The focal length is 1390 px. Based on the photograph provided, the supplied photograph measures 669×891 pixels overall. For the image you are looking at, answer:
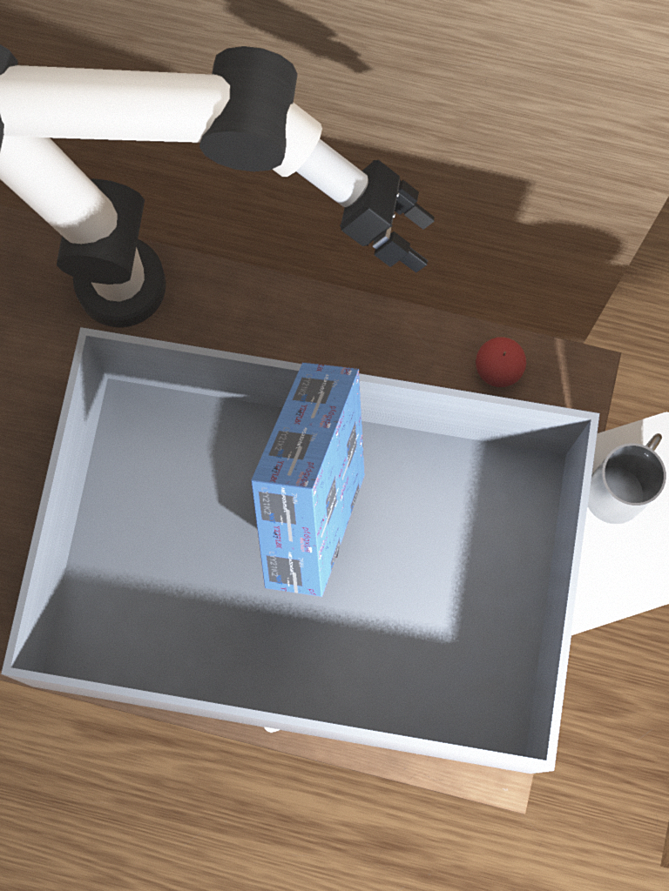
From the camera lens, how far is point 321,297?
1.791 m

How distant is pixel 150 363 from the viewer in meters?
1.660

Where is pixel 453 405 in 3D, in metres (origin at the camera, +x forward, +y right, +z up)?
(1.618, 0.138, 0.046)

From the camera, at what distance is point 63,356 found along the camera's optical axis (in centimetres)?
176.8

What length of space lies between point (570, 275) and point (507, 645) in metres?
0.657

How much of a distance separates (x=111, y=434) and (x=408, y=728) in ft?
1.685

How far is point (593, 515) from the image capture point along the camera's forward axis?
1.723 m

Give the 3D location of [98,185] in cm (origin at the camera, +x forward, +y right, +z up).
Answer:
(159.0, -26.9, 29.7)

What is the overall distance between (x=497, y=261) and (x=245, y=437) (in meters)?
0.575

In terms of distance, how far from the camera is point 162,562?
170.0 centimetres

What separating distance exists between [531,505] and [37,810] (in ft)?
3.396

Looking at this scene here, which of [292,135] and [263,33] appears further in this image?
[263,33]

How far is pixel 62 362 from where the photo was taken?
69.51 inches

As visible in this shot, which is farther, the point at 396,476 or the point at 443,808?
the point at 443,808

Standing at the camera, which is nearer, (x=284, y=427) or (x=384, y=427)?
(x=284, y=427)

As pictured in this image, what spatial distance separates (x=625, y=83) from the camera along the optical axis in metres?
1.547

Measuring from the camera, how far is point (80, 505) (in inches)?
67.57
